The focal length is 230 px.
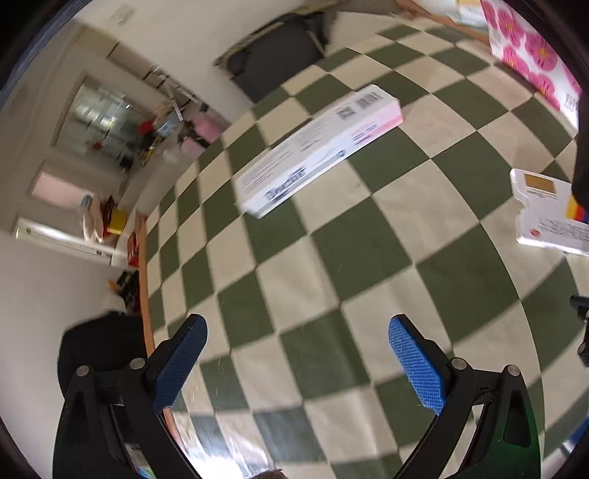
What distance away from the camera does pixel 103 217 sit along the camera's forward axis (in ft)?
7.899

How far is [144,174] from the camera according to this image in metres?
2.864

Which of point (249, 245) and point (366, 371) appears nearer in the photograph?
point (366, 371)

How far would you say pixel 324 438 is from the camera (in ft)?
0.609

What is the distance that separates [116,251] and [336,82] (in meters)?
3.862

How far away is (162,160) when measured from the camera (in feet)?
8.391

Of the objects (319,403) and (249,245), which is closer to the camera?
(319,403)

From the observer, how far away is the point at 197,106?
2382 millimetres

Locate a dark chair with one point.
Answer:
[276, 55]

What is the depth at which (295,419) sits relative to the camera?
0.209 m

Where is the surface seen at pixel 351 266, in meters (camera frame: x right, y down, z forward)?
(0.057, 0.016, 0.230)

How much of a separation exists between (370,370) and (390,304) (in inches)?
2.64

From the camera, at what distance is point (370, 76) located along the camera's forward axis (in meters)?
0.282

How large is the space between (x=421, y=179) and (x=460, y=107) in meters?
0.141

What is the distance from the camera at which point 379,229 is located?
0.737 feet

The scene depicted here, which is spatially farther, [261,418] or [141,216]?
[141,216]

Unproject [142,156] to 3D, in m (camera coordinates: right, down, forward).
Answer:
(-2.724, -1.668, 3.065)

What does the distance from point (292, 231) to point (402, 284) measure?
0.473 feet
